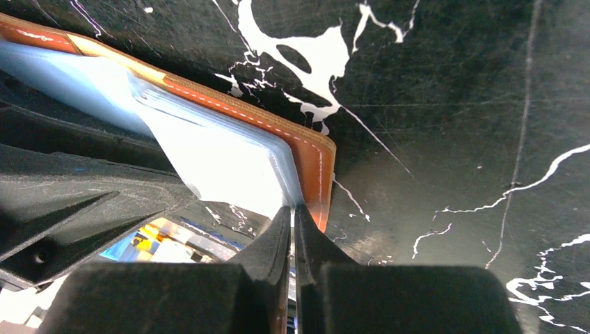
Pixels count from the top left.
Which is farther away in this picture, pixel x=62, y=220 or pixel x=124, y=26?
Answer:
Pixel x=62, y=220 is more distant.
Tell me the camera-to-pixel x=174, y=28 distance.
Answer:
Estimated at 3.3 in.
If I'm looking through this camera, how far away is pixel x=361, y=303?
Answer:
Around 1.2 in.
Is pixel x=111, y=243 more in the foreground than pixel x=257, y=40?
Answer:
no
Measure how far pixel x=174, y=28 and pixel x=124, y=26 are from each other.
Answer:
Roughly 0.8 in in a straight line.
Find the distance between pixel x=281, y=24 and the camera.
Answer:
Pixel x=281, y=24 sits about 2.6 in away.
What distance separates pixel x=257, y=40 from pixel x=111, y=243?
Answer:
Around 4.8 in, point to point.
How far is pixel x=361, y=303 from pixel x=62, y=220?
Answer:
Around 5.4 in.
